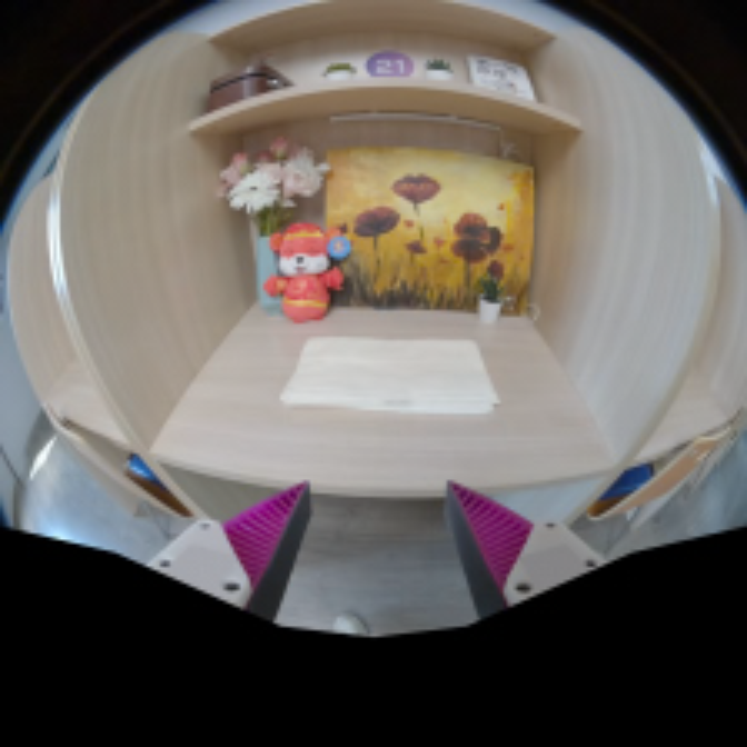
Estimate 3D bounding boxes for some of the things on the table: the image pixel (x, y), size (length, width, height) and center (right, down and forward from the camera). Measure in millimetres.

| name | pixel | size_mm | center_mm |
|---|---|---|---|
| folded white cloth | [331, 371] | [338, 184, 16] | [32, -4, 501] |

